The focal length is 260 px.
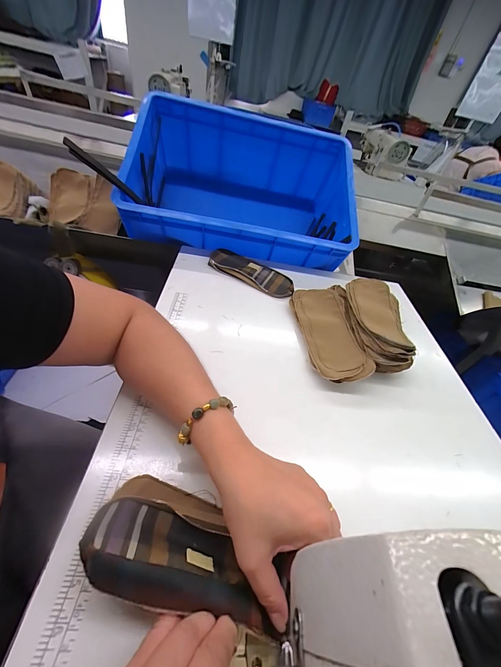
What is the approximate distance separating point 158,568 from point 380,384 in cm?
36.1

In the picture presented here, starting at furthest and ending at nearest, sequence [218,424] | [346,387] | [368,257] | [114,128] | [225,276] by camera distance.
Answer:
[368,257], [114,128], [225,276], [346,387], [218,424]

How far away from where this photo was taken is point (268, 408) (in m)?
0.352

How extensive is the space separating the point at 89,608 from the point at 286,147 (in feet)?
3.002

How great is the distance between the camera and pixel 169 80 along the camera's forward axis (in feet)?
4.116

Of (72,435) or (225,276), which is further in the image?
(225,276)

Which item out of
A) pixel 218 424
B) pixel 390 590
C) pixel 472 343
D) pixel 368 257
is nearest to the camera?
pixel 390 590

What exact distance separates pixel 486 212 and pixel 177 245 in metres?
1.105

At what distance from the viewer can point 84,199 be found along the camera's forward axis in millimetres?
652

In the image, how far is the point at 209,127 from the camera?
67.6 cm

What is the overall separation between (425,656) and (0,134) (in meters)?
1.181

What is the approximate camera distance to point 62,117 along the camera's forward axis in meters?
0.724

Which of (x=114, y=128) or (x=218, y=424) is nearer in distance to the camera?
(x=218, y=424)

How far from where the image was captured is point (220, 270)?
0.545 m

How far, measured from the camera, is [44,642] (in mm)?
187

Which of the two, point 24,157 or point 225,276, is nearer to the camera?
point 225,276

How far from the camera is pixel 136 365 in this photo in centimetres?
28.4

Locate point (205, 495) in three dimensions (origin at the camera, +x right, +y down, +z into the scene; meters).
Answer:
(-0.046, 0.164, 0.266)

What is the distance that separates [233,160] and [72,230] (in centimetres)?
49.3

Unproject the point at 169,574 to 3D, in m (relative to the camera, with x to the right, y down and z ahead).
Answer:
(-0.060, 0.179, 0.194)

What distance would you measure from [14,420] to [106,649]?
1.207 feet

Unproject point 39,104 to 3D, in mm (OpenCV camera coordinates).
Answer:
(-566, -617, 704)

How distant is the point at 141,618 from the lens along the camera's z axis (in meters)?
0.202
